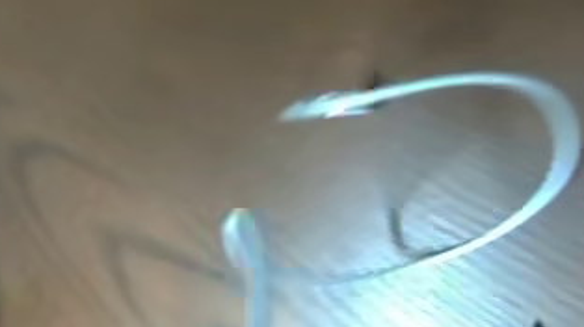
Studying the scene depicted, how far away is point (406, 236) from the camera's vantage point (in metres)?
0.26

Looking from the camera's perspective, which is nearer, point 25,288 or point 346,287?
point 346,287

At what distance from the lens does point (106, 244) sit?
36.4 cm

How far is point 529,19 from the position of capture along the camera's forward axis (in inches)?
8.88

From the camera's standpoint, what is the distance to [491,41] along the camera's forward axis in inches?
9.18

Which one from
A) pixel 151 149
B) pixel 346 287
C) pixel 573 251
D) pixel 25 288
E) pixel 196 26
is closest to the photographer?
pixel 573 251

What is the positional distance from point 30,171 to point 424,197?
281mm

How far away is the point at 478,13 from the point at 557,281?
103 millimetres

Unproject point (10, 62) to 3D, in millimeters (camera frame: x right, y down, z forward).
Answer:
(-196, -71, 409)

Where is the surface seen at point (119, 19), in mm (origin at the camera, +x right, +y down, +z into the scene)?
(-100, -83, 345)

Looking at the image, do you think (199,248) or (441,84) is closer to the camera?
(441,84)

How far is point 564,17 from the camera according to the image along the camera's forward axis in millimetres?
219

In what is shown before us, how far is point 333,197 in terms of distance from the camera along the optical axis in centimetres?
27.4

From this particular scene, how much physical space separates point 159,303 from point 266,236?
91 mm

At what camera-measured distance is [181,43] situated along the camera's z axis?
1.049 ft

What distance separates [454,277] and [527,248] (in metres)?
0.03

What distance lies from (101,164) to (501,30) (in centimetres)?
23.9

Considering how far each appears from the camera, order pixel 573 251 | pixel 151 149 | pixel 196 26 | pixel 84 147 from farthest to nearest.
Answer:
pixel 84 147, pixel 151 149, pixel 196 26, pixel 573 251

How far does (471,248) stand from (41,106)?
29.0 centimetres

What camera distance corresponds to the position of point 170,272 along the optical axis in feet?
1.10

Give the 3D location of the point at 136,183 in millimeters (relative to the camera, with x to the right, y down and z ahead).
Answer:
(-90, 11, 345)

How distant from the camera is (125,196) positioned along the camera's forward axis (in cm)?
35.2
